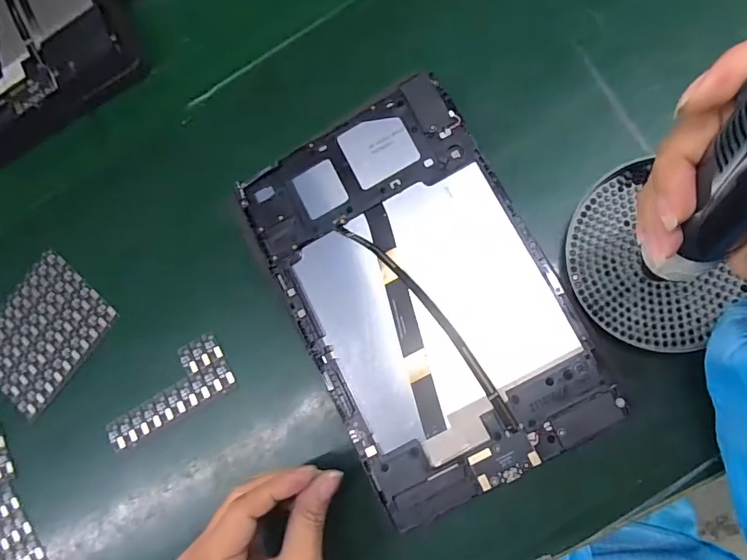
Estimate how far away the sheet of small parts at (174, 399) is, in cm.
32.7
